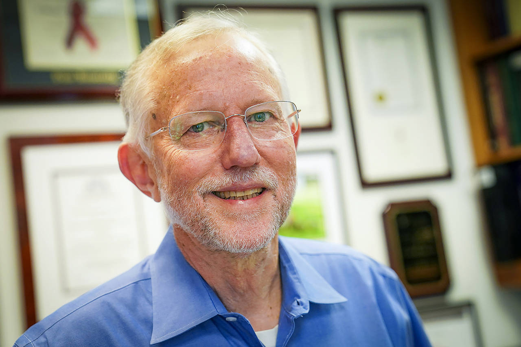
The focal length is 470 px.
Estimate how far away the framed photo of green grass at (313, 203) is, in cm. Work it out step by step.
Endpoints: (313, 151), (313, 239)
Actual size: about 37.2 cm
Apparent size = 239 - 151 = 88 px
Distance = focal length * actual size / apparent size = 470 * 37.2 / 88 = 198.7 cm
